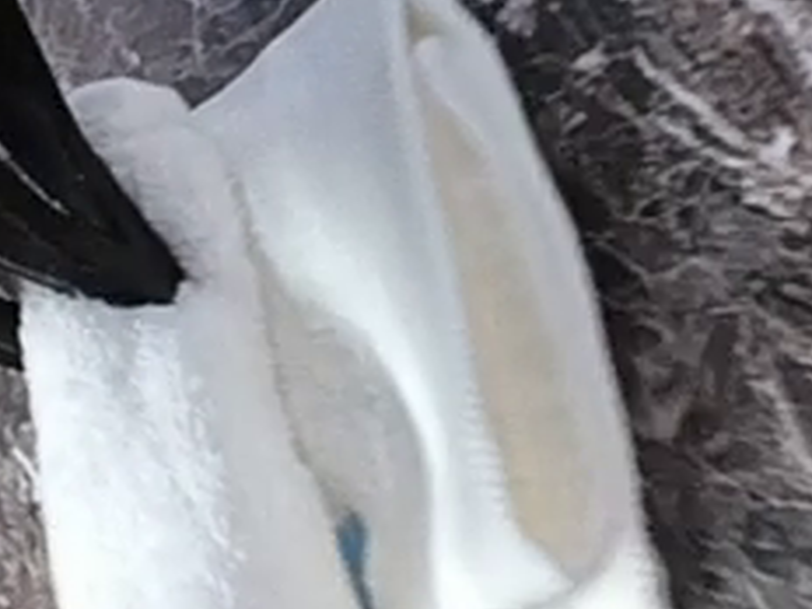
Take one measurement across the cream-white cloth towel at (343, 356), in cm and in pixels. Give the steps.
Actual size: about 9.2 cm
Edges: (35, 431), (593, 296)
Size in the image = sqrt((593 - 35)^2 + (431 - 296)^2) = 574 px
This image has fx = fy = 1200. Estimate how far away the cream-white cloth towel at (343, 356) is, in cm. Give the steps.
Depth = focal length * actual size / size in the image = 1200 * 9.2 / 574 = 19.2 cm
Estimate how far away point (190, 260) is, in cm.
20.7
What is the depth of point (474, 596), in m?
0.161
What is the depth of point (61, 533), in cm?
16.7
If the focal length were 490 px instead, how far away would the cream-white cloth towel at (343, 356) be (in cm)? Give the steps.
Depth = focal length * actual size / size in the image = 490 * 9.2 / 574 = 7.9 cm
